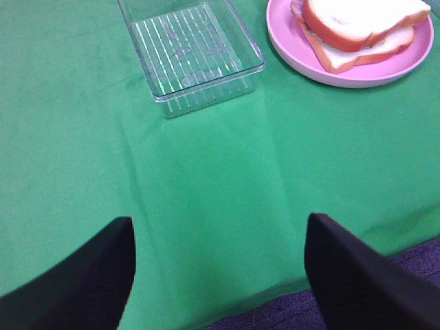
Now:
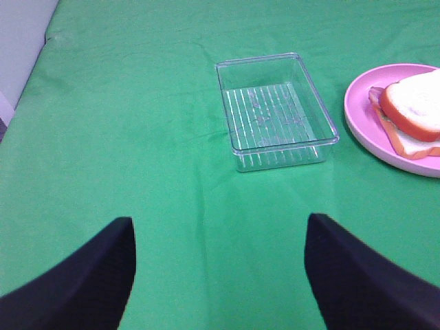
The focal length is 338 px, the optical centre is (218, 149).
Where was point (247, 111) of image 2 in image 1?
[163, 44]
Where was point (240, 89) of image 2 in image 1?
[151, 19]
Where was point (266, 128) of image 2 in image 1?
[188, 63]
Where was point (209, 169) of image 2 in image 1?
[133, 121]
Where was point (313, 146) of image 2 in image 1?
[241, 77]
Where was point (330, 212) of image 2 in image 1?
[267, 144]
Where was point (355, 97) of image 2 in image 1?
[277, 11]
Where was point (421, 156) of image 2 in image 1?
[348, 67]
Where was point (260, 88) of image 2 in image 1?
[174, 14]
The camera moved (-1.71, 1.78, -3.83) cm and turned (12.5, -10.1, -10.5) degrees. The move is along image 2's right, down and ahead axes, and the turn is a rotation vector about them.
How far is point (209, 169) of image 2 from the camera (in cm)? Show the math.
Match in image 1: (133, 121)
Lens distortion: small
With the camera's turn undone = (133, 121) rotated by (-12.5, 10.1, 10.5) degrees = (194, 185)
Parallax in y = 185 - 169 = 16 px
Pixels from centre = 185 - 149 = 36 px
Depth = (focal length * move down - pixels from centre * move ahead) / parallax = (338 * 1.78 - 36 * (-3.83)) / 16 = (601.64 - (-137.88)) / 16 = 739.52 / 16 = 46.2 cm
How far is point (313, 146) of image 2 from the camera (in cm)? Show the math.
Match in image 1: (241, 77)
Lens distortion: small
With the camera's turn undone = (241, 77) rotated by (-12.5, 10.1, 10.5) degrees = (307, 161)
Parallax in y = 161 - 146 = 15 px
Pixels from centre = 161 - 149 = 12 px
Depth = (focal length * move down - pixels from centre * move ahead) / parallax = (338 * 1.78 - 12 * (-3.83)) / 15 = (601.64 - (-45.96)) / 15 = 647.6 / 15 = 43.2 cm
